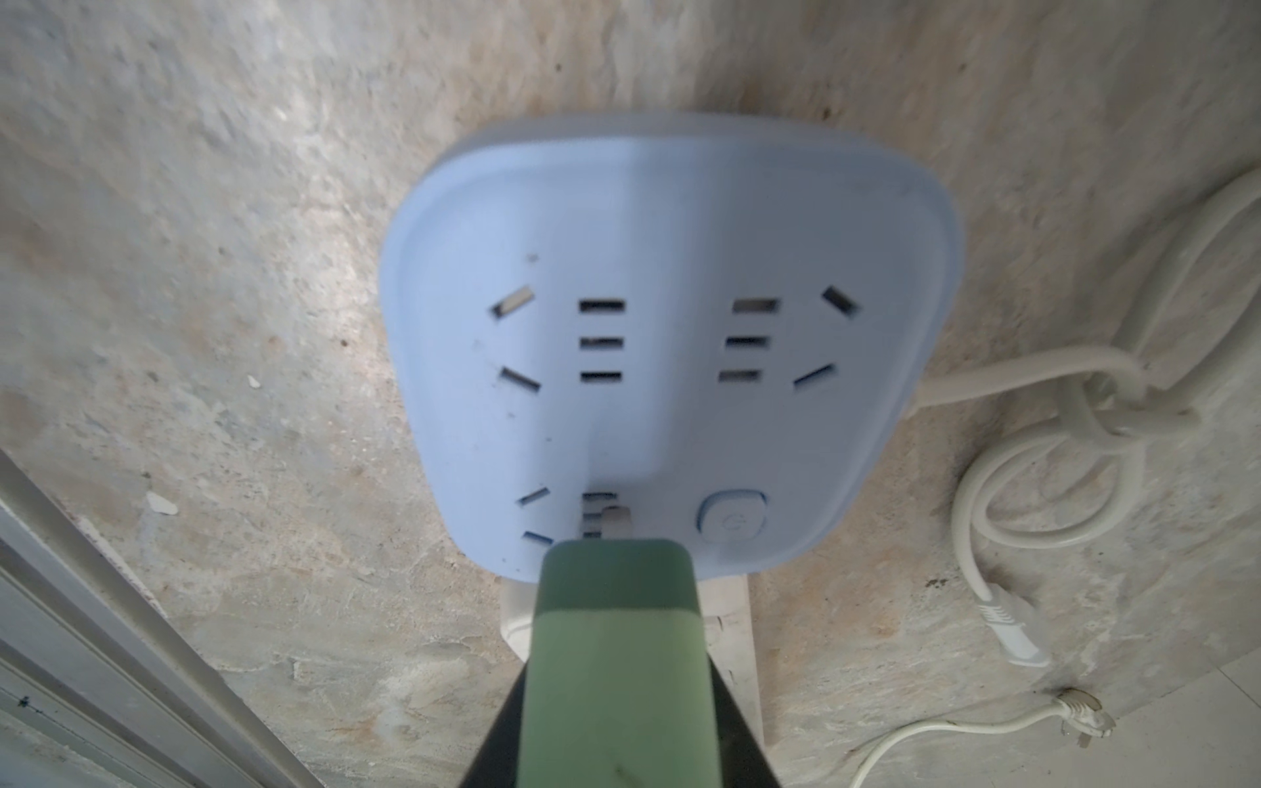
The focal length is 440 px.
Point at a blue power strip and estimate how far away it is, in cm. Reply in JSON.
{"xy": [668, 225], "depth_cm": 7.0}
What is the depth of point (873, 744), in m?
0.36
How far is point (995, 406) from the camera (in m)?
0.14
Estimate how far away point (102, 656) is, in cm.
16.0
